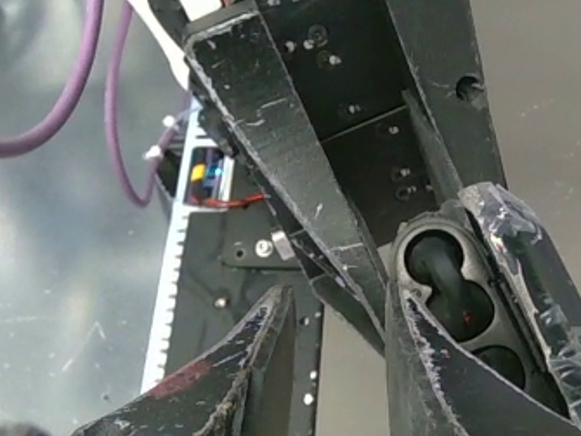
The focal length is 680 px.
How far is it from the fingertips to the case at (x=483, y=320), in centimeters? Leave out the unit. 3.7
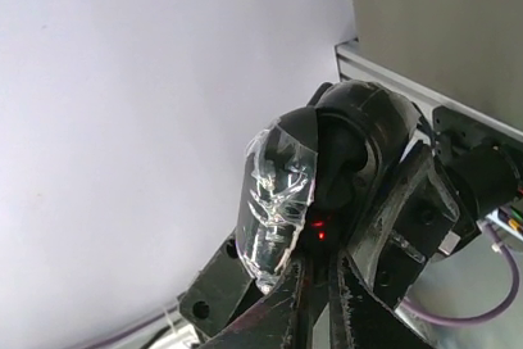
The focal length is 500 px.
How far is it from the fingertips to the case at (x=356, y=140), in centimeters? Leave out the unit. 4.5
